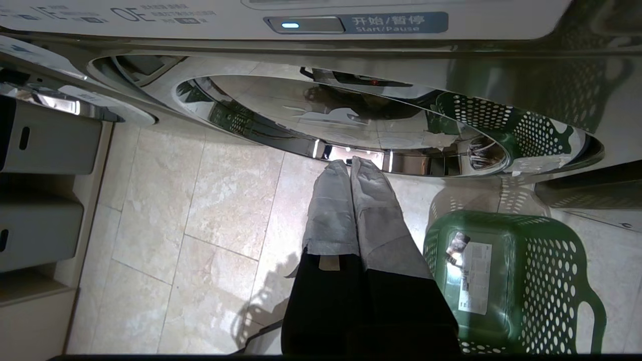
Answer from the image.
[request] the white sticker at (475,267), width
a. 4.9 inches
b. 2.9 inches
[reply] b
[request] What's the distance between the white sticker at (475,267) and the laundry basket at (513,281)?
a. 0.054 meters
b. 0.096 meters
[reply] b
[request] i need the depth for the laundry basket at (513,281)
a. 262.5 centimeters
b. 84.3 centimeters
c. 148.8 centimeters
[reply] b
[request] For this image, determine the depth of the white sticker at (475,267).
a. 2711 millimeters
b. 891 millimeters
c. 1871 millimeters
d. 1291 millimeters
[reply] b
